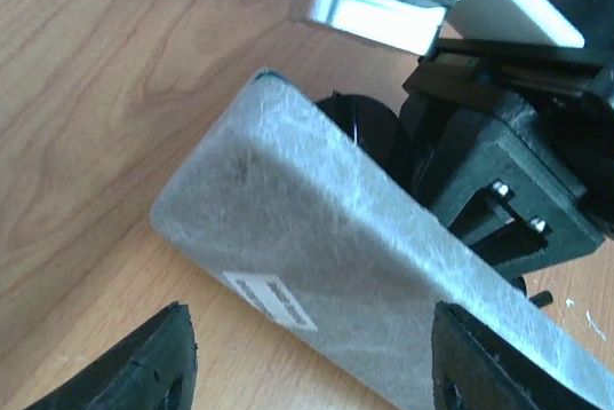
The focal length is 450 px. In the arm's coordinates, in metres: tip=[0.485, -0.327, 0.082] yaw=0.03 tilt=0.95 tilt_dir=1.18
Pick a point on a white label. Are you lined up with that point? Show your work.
White label: pixel (265, 292)
Spot straight below the gripper: (212, 341)
Offset right in the picture ≈ 0.007 m
Offset up in the picture ≈ 0.014 m
Picture right, in the arm's axes = (cos(yaw), sin(yaw)) = (cos(0.03), sin(0.03)) = (1.000, 0.030)
Picture up, in the arm's axes = (-sin(yaw), cos(yaw)) = (-0.030, 1.000)
Move = offset right × picture right + offset up × picture up = 0.007 × (1.000, 0.030) + 0.014 × (-0.030, 1.000) = (0.007, 0.014) m
Goal = tip + move = (0.485, -0.327) + (0.007, 0.014) = (0.492, -0.313) m
Length of the move = √(0.007² + 0.014²) = 0.016 m
Lined up (within 0.02 m)? 0.016 < 0.02, so yes
